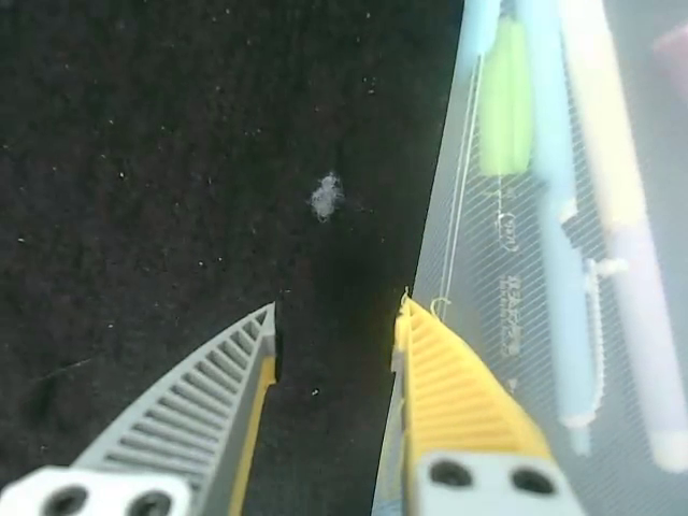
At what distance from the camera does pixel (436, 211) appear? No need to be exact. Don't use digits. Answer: fifteen centimetres
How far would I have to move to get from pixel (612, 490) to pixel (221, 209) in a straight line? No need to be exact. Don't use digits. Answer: fifteen centimetres
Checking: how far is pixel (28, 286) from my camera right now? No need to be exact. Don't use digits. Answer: sixteen centimetres
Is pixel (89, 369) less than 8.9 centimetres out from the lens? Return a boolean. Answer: false
